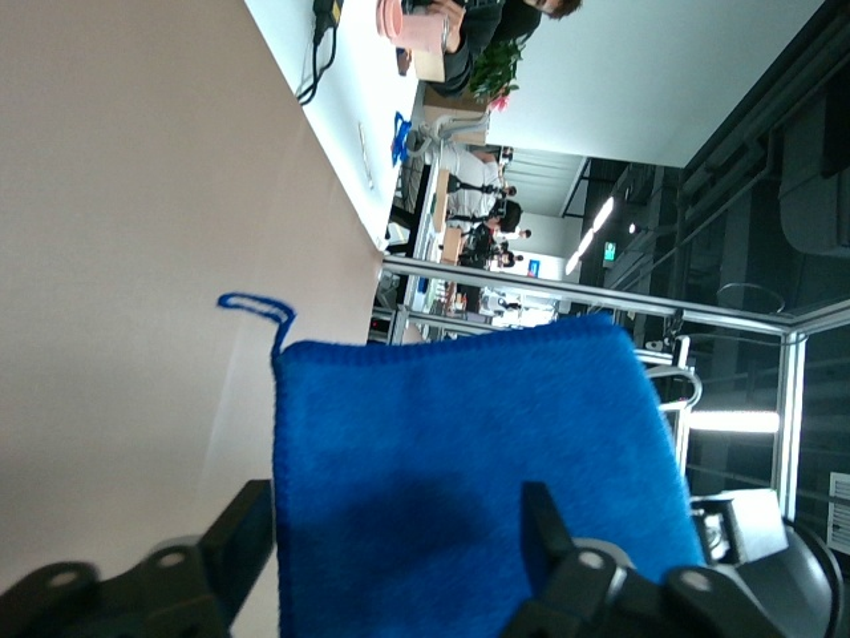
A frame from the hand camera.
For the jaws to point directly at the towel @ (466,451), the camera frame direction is up.
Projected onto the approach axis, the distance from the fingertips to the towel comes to 1 centimeter.
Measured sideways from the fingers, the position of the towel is 2 centimeters to the right.
